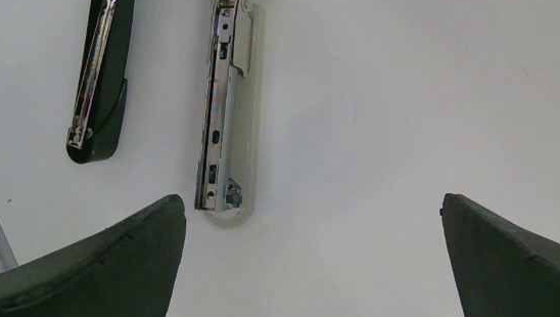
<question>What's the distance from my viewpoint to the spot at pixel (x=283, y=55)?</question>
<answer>29.9 cm.</answer>
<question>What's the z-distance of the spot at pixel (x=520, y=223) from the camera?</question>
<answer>24.6 cm.</answer>
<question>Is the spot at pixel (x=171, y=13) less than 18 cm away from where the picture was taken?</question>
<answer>No.</answer>
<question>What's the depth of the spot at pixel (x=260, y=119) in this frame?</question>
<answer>30.4 cm.</answer>
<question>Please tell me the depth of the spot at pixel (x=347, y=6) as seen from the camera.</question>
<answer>28.5 cm.</answer>
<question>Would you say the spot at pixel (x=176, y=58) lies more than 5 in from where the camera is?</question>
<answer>Yes.</answer>
